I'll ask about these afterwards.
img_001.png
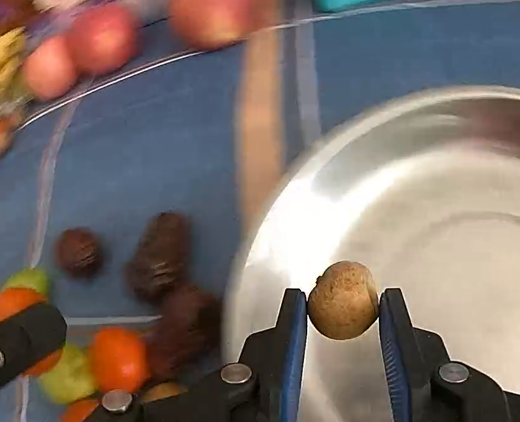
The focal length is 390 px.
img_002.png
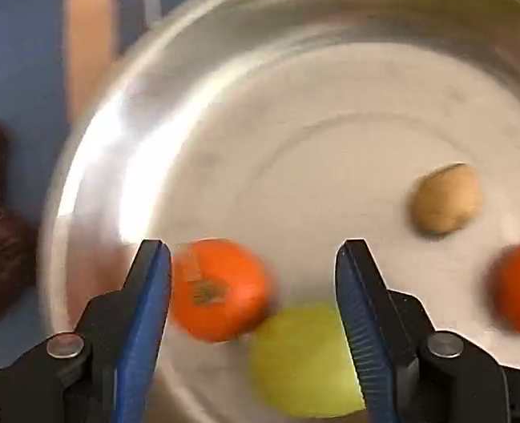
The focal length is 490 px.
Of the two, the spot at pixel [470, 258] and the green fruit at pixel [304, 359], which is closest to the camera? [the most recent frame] The green fruit at pixel [304, 359]
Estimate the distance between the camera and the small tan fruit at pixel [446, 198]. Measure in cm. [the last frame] 15.7 cm
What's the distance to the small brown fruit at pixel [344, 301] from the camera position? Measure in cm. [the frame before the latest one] 11.2 cm
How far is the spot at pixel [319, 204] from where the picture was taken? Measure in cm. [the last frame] 18.5 cm
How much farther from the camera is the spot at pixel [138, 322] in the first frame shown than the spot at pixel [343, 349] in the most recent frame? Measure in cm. 7.7 cm
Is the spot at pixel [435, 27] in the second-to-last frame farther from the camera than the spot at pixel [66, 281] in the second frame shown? Yes
